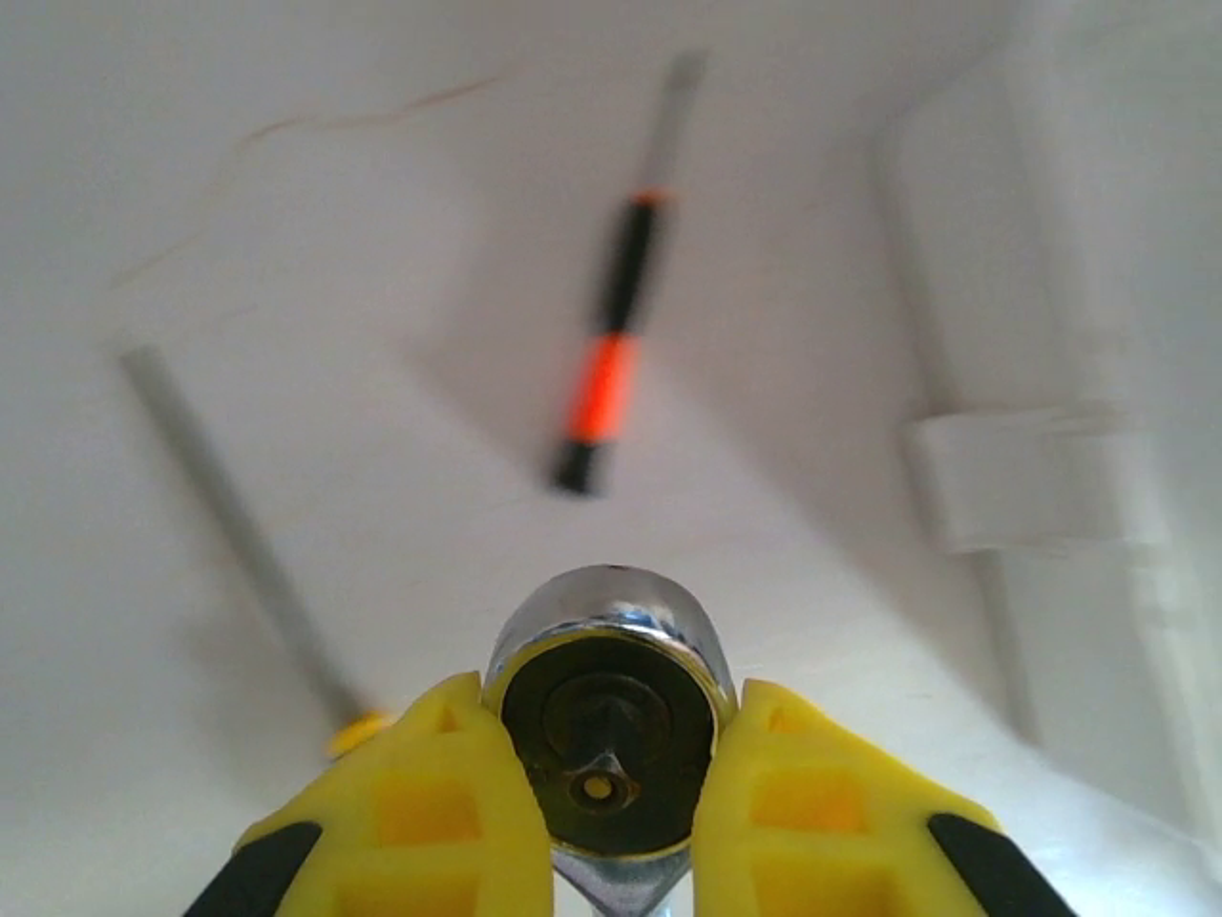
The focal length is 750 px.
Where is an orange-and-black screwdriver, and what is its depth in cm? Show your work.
Pixel: (600, 402)
Endpoints: (575, 491), (694, 52)
Apparent size = sqrt((694 - 575)^2 + (491 - 52)^2) = 455 px
Actual size: about 14.5 cm
Depth = focal length * actual size / apparent size = 750 * 14.5 / 455 = 23.9 cm
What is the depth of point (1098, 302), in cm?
20.0
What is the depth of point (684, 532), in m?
0.24
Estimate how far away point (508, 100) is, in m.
0.22
